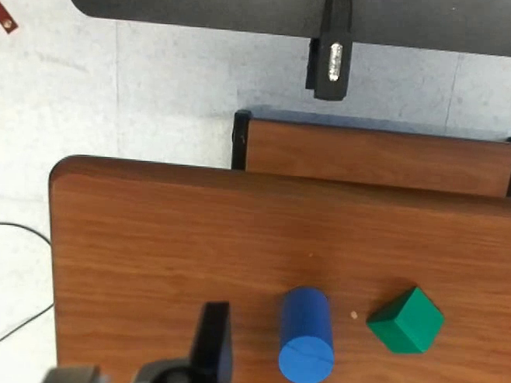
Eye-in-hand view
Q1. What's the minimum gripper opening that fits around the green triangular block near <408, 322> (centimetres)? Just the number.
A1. 3.9

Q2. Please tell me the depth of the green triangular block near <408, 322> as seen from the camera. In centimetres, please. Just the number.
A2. 33.4

